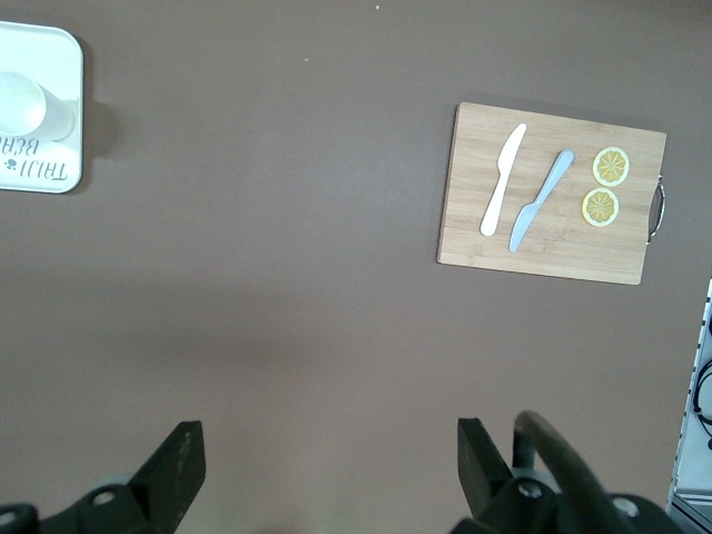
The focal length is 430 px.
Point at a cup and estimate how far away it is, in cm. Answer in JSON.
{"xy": [30, 111], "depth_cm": 59.0}
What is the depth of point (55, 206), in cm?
60.8
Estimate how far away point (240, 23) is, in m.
0.601
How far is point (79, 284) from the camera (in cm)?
62.2
